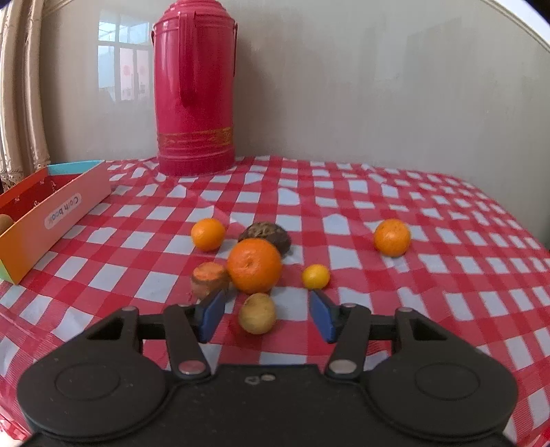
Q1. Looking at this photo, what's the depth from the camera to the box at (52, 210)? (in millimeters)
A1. approx. 226 mm

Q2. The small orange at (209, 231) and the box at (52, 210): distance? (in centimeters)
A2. approx. 20.8 cm

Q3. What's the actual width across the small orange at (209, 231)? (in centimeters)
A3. approx. 3.2 cm

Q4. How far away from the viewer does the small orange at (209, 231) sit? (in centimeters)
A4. approx. 23.1 cm

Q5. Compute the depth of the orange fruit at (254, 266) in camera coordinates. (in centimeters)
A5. approx. 18.0 cm

